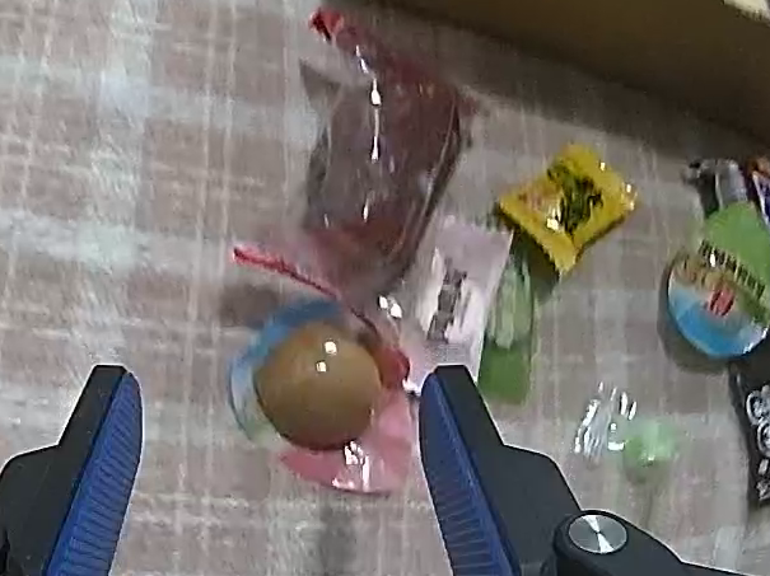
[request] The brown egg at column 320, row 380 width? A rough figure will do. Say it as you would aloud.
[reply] Three centimetres.
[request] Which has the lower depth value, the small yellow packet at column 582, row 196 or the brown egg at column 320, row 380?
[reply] The brown egg.
